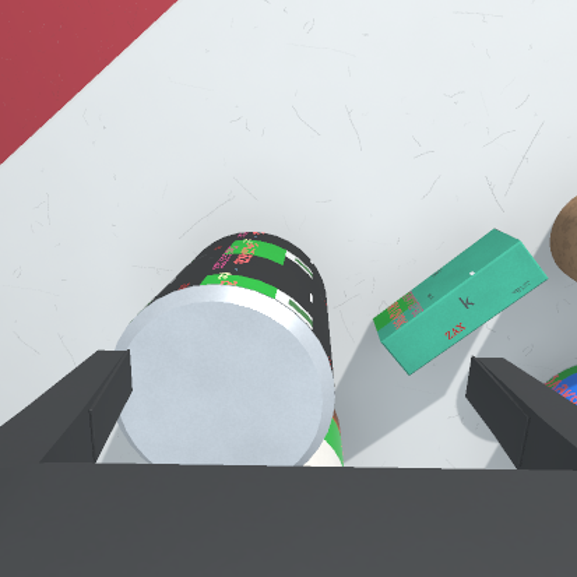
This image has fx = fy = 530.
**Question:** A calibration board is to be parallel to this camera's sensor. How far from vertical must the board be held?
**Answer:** 75 degrees.

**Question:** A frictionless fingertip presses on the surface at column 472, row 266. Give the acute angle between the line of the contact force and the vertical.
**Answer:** 89 degrees.

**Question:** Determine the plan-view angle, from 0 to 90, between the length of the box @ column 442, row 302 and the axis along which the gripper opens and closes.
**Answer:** 42 degrees.

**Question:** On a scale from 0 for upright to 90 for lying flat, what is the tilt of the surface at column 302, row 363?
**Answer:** 90 degrees.

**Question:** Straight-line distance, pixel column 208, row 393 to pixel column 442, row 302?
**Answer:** 11.6 centimeters.

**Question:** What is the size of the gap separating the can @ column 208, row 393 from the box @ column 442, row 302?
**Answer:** 2.4 centimeters.

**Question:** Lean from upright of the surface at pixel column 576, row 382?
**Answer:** 0 degrees.

